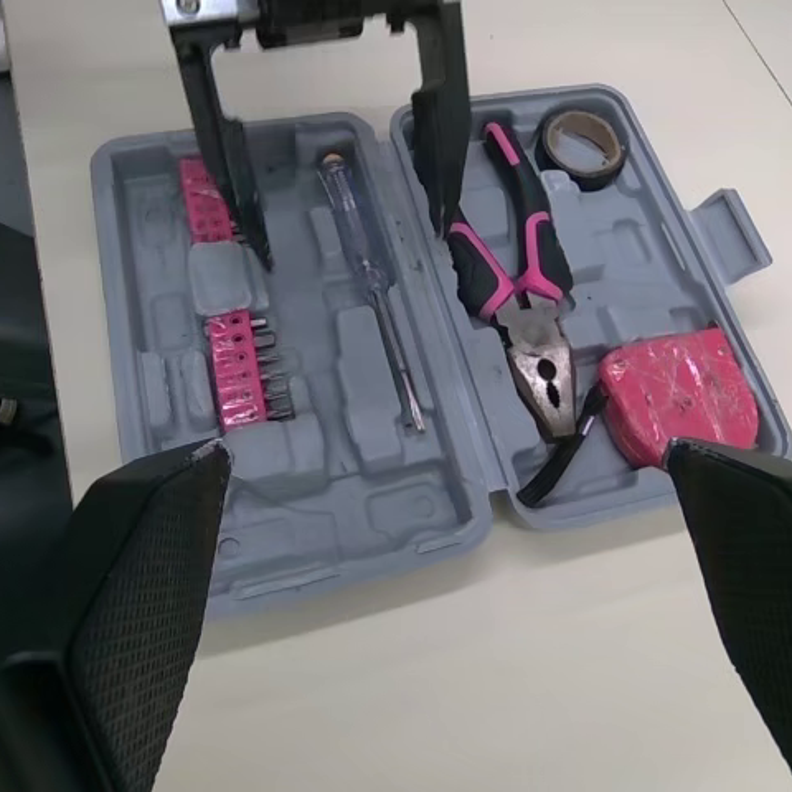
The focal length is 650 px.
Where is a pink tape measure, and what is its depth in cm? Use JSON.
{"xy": [685, 396], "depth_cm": 25.0}
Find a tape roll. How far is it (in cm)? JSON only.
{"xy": [588, 142], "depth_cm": 31.4}
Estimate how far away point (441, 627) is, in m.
0.223
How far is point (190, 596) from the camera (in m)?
0.082
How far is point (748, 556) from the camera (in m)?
0.079
